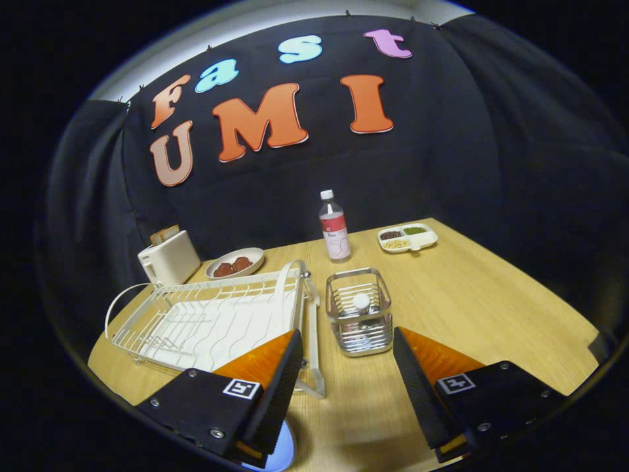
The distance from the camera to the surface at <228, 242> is 85 centimeters.
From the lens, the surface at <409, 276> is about 38 centimeters away.
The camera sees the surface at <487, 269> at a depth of 32 centimeters.
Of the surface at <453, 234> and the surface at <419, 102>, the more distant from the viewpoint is the surface at <419, 102>.
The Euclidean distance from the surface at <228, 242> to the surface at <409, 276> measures 72 centimeters.
